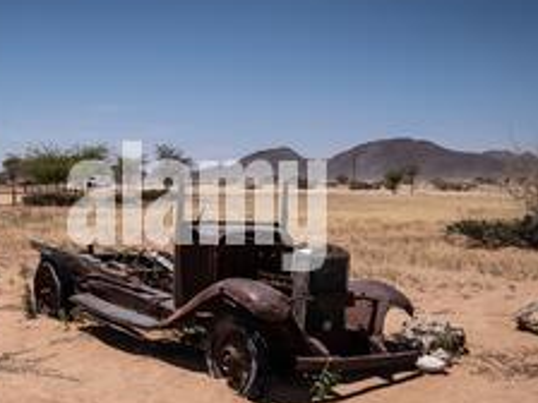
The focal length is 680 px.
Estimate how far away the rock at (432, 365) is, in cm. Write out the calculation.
Edges: (415, 363), (449, 365)
Actual size ≈ 34.5 cm
Apparent size = √((449 − 415)² + (365 − 363)²) = 34 px
Depth = focal length × actual size ÷ apparent size = 680 × 34.5 ÷ 34 = 690.0 cm
